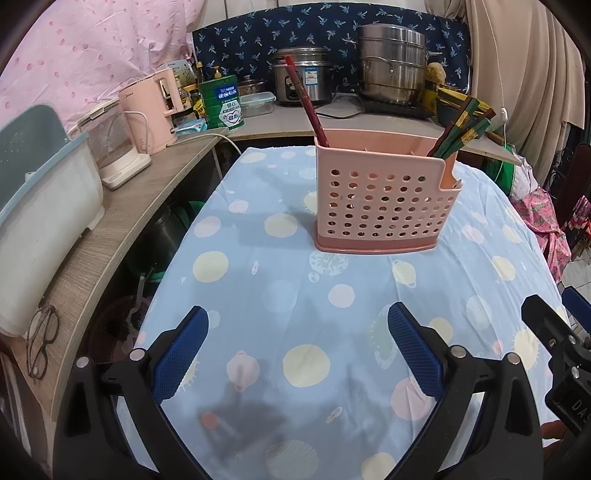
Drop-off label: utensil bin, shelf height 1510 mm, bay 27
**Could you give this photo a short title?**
Robot Grippers in a Cozy Kitchen

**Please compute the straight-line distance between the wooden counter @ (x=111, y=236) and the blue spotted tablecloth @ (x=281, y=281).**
About 304 millimetres.

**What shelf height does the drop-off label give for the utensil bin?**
1510 mm

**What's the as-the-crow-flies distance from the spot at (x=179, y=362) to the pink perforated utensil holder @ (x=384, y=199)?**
About 237 millimetres.

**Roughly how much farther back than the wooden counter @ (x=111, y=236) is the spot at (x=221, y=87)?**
About 259 millimetres.

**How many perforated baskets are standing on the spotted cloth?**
One

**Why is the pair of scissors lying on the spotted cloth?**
The scissors aren't on the cloth; they're on the wooden counter at the left.

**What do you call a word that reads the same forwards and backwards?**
A palindrome

